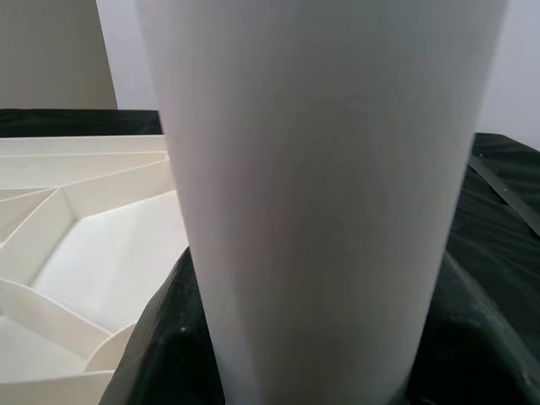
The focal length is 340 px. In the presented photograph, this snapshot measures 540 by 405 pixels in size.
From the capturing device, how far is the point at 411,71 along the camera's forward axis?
44 millimetres

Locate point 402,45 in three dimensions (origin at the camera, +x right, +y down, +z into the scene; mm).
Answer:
(17, -19, 43)

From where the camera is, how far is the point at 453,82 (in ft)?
0.153

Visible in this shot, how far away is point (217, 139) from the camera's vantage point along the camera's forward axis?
1.96 inches

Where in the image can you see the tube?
[321,185]

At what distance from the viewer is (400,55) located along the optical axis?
43 mm

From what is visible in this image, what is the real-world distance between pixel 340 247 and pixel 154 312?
0.035m

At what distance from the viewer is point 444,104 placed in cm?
4.8

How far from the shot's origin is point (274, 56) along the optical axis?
43mm

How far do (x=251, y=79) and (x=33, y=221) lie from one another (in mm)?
261

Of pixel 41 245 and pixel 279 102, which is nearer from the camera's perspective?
pixel 279 102

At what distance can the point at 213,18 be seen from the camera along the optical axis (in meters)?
0.042

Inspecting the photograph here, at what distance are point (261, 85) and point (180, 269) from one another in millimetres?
42

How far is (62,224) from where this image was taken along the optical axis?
26.5cm

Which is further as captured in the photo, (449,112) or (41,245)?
(41,245)

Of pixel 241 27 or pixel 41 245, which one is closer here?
pixel 241 27

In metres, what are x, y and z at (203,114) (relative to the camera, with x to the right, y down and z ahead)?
(-0.009, -0.012, 0.049)
